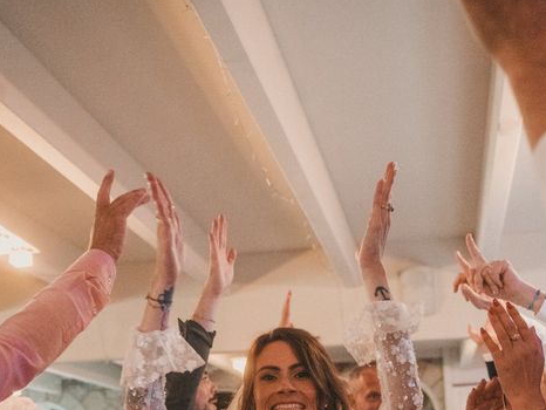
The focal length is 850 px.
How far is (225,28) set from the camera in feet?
8.54

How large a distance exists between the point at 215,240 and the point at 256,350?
0.31m

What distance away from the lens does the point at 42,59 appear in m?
3.41

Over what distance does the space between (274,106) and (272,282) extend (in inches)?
145

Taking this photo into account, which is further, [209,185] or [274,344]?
[209,185]

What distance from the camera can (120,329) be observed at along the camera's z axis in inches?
271

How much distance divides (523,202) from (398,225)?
36.3 inches

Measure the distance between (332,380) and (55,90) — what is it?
6.89 ft

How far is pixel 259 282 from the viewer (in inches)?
268

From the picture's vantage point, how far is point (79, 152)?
386 centimetres

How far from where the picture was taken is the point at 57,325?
1.24m

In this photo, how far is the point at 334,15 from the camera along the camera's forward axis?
312 cm

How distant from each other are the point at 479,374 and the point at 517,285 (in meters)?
6.31

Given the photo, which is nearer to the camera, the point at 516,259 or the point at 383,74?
the point at 383,74

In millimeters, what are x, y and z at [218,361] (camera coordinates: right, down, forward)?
(-497, 1426, 7790)

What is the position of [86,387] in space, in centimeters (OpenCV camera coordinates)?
(-217, 212, 996)

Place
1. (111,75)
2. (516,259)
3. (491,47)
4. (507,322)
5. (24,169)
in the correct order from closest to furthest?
(491,47) → (507,322) → (111,75) → (24,169) → (516,259)

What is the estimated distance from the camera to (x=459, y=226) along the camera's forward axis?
6260mm

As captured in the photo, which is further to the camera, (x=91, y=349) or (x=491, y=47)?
(x=91, y=349)

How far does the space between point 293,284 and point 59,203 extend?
213 centimetres

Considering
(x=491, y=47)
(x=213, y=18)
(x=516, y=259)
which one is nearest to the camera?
(x=491, y=47)

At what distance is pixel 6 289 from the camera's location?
710cm

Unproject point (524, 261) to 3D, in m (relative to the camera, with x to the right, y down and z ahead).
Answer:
(1.91, 0.43, 6.44)
